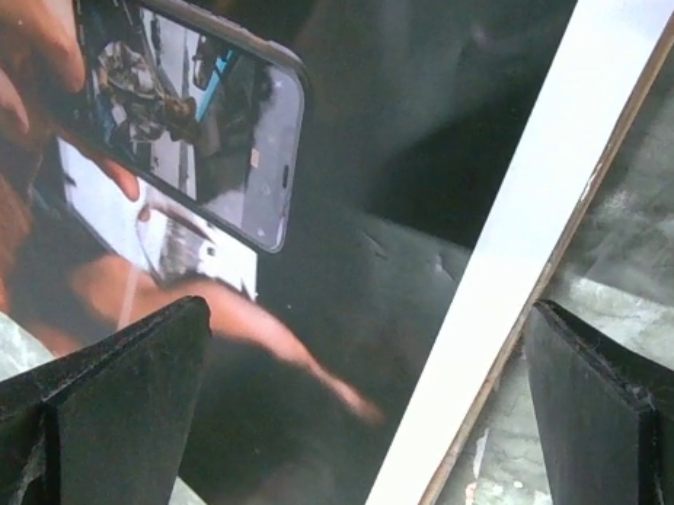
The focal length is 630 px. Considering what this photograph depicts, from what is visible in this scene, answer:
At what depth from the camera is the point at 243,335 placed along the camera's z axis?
0.815ft

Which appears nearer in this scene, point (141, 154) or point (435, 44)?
point (435, 44)

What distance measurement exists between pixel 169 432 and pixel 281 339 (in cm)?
10.8

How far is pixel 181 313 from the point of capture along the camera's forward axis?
13.4 centimetres

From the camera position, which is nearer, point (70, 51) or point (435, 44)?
point (435, 44)

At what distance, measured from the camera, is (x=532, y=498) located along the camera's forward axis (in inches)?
7.93

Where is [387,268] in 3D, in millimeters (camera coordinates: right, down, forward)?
(15, 5, 187)

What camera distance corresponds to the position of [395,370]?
0.667 feet

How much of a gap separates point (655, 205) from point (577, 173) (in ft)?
0.063

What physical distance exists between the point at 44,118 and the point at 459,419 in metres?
0.208

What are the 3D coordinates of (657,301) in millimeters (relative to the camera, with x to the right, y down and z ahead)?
(77, 12, 146)

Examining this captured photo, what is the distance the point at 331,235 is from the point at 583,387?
0.108 meters

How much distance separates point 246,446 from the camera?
0.932 feet

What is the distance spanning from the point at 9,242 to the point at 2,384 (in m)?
0.280

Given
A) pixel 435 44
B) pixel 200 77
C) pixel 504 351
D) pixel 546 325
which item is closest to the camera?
pixel 546 325

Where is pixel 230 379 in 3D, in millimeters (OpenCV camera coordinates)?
(-43, 52, 268)

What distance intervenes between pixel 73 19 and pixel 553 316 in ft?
0.658

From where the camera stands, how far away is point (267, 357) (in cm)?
24.6

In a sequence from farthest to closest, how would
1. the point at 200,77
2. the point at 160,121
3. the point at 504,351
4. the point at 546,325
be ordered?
the point at 160,121
the point at 200,77
the point at 504,351
the point at 546,325

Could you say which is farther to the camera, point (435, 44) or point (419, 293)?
point (419, 293)

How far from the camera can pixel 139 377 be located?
111 millimetres

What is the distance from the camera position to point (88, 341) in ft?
1.110

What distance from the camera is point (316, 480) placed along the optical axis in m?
0.262
